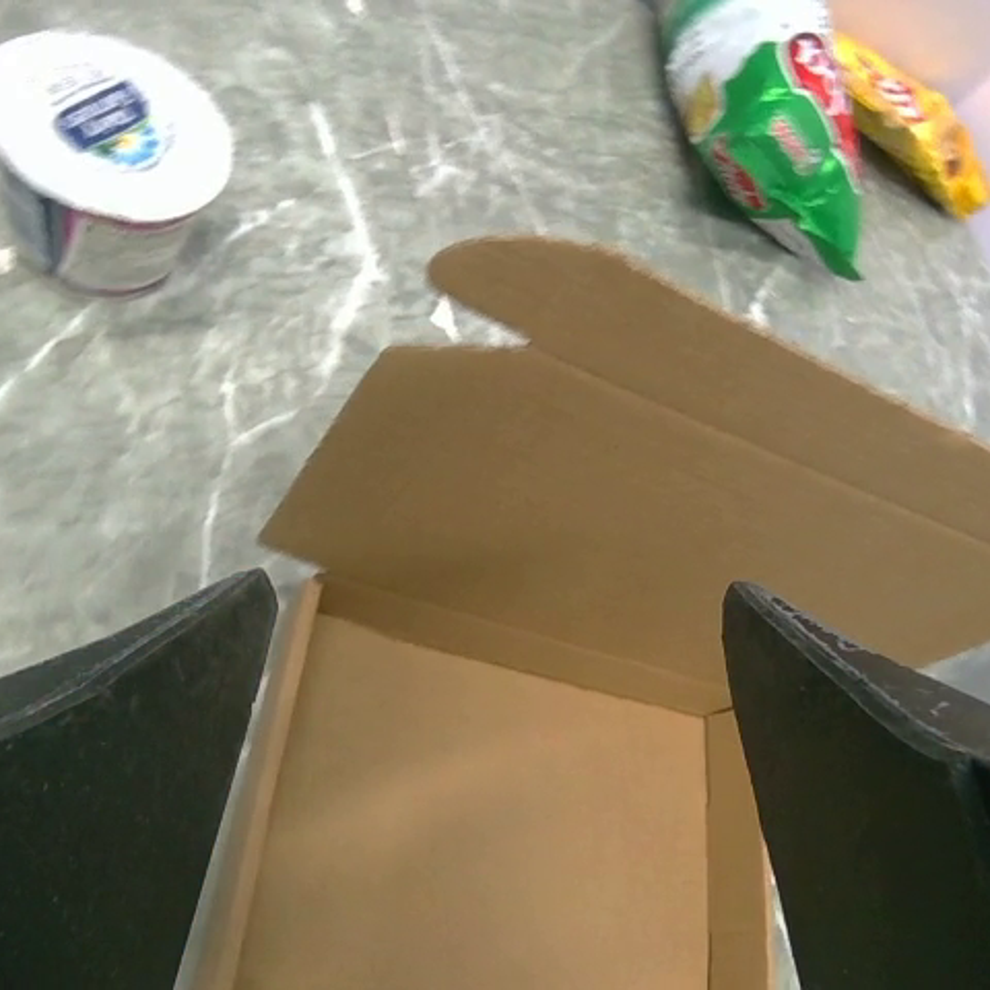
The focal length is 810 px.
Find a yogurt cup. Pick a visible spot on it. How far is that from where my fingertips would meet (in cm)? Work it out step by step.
Where the fingertips would meet: at (493, 596), depth ≈ 14.9 cm
Yogurt cup: at (112, 149), depth ≈ 25.5 cm
Forward = object depth − fingertip depth = 25.5 − 14.9 = 10.6 cm
Right of the fingertips ≈ -12.6 cm
Down from the fingertips ≈ -12.9 cm
Distance = √(forward² + right² + down²) = √(10.6² + (-12.6)² + (-12.9)²) = 20.9 cm
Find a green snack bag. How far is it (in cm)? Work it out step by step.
Location: (755, 81)
Opposite edges: (700, 153), (850, 116)
Span in pixels = √((850 − 700)² + (153 − 116)²) = 154 px
Real span ≈ 9.1 cm
Distance = focal length × real span / span in pixels = 810 × 9.1 / 154 = 47.9 cm
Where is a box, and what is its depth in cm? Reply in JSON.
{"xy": [502, 793], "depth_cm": 30.6}
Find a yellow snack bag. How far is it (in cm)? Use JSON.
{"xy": [906, 118], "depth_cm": 64.2}
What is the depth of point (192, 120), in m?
0.270
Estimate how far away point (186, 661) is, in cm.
11.3
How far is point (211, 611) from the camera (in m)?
0.123
